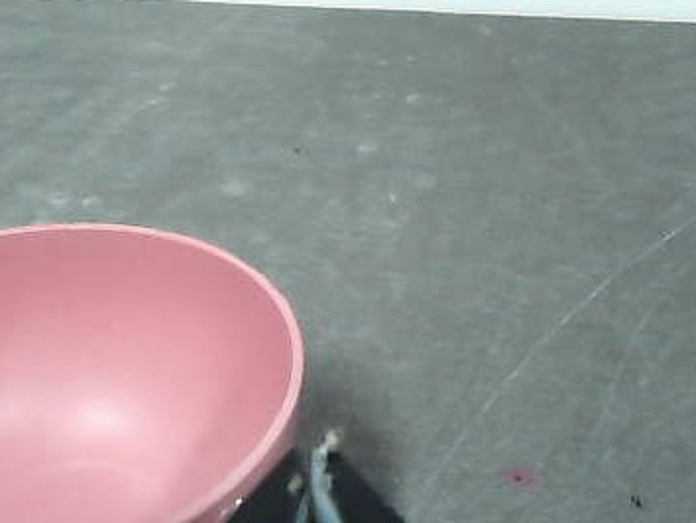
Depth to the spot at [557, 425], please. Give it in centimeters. around 31.9 cm
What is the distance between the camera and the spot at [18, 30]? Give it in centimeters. around 71.0 cm
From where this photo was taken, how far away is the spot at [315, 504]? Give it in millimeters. around 109 mm
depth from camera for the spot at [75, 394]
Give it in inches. around 11.7 in
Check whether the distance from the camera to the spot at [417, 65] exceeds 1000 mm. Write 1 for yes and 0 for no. 0
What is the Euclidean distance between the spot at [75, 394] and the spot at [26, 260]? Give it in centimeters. around 4.8 cm
